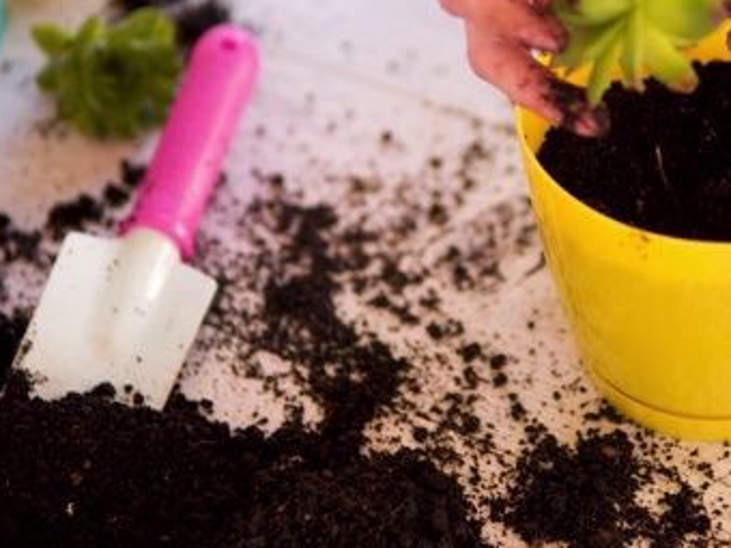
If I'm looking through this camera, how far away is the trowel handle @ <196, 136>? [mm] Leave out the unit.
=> 789
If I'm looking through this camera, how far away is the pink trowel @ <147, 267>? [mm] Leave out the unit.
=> 754
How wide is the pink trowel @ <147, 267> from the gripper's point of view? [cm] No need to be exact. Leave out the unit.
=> 5
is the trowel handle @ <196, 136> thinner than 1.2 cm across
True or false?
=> False
